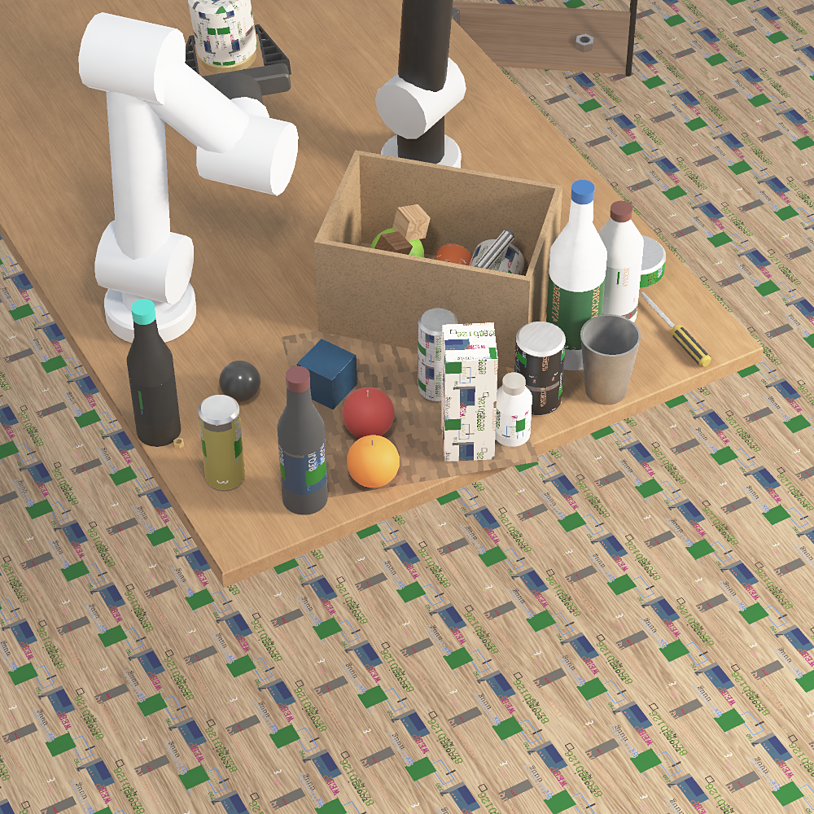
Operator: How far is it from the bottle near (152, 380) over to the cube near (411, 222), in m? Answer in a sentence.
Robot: The bottle near (152, 380) and the cube near (411, 222) sit about 0.44 m from each other.
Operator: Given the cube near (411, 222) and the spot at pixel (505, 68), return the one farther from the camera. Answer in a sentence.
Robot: As for the cube near (411, 222) and the spot at pixel (505, 68), the farther away is the spot at pixel (505, 68).
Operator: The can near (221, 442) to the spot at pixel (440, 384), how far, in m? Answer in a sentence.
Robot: The direct distance between the can near (221, 442) and the spot at pixel (440, 384) works out to 0.33 m.
